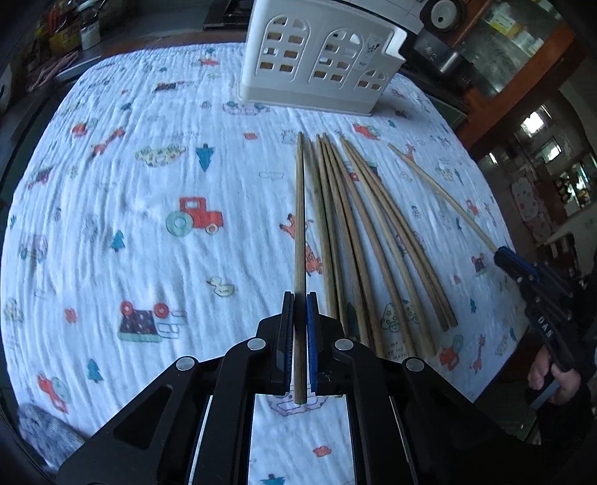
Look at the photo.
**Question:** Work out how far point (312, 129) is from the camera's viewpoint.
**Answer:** 24.2 cm.

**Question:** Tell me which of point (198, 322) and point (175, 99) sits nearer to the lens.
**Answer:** Point (198, 322).

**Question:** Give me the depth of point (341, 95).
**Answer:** 24.6 cm.

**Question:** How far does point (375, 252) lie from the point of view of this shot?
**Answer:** 19.7 cm.

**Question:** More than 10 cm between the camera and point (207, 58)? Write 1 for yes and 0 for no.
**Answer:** 1

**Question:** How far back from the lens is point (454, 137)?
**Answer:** 39.5 cm.

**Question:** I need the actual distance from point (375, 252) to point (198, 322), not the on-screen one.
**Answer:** 15.4 cm.

